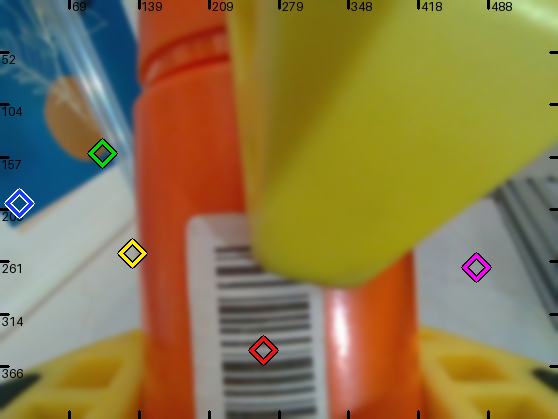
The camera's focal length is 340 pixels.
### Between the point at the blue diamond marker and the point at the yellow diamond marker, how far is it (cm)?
about 20 cm

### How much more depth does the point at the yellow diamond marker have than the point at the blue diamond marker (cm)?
about 9 cm

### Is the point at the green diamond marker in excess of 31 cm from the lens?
yes

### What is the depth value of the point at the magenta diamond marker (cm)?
about 42 cm

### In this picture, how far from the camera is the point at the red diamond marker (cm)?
about 5 cm

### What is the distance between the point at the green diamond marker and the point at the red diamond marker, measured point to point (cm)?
about 78 cm

